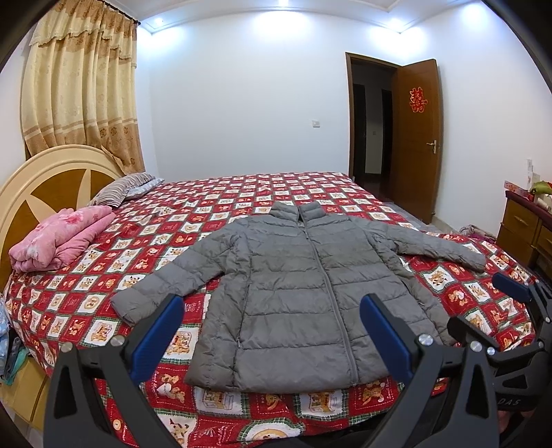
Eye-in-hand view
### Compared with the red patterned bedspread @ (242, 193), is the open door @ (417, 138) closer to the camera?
Nope

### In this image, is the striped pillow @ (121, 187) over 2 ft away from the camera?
Yep

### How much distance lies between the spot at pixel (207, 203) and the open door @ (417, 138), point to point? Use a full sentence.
In the real scene, the spot at pixel (207, 203) and the open door @ (417, 138) are separated by 8.3 ft, point to point.

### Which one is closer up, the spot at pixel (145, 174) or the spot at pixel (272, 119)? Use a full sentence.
For the spot at pixel (145, 174) versus the spot at pixel (272, 119), closer to the camera is the spot at pixel (145, 174).

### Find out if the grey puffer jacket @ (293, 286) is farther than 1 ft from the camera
Yep

